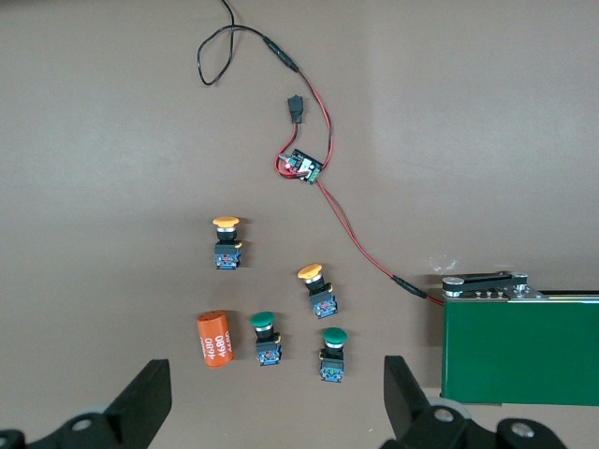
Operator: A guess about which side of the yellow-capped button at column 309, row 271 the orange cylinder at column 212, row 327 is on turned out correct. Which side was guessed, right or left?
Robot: left
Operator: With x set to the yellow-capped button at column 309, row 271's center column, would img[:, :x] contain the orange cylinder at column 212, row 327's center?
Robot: yes
